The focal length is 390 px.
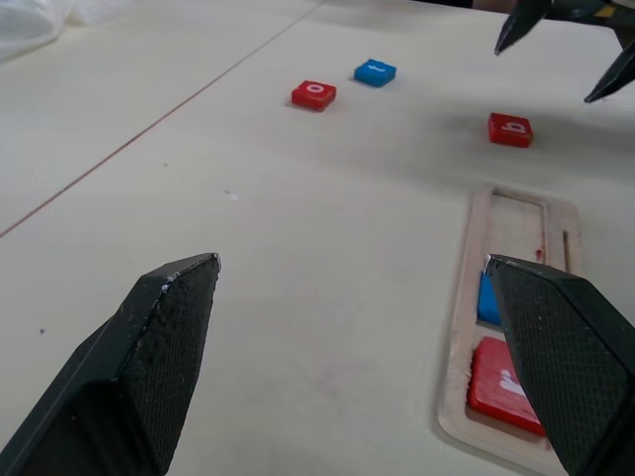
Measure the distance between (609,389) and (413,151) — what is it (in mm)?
247

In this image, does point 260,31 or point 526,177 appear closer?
point 526,177

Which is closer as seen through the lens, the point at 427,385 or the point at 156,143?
the point at 427,385

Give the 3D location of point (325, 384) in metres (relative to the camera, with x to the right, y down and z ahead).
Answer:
(0.002, 0.059, 0.161)

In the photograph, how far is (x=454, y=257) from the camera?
0.702ft

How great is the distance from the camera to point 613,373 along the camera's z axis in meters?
0.060

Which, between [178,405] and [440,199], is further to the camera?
[440,199]

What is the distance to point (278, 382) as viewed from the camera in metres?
0.160

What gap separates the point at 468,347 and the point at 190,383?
0.430 feet

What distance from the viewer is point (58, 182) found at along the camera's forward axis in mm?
248

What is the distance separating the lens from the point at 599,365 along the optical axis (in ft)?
0.204

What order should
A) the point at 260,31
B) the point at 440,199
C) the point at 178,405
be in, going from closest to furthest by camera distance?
the point at 178,405 → the point at 440,199 → the point at 260,31

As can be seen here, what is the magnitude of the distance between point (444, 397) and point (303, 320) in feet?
0.225

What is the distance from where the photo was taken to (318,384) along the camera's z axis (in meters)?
0.161

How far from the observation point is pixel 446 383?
0.525 feet

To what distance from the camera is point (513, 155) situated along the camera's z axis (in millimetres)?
292

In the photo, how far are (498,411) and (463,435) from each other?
16 mm

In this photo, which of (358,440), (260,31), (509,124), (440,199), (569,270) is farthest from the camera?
(260,31)

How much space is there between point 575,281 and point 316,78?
34.4 cm

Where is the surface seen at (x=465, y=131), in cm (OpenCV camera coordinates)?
(11.9, -8.9, 31.6)

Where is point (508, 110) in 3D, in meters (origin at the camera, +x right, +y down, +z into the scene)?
(0.169, -0.117, 0.346)

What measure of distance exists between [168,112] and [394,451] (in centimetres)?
29.6

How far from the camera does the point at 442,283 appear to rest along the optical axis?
201 mm
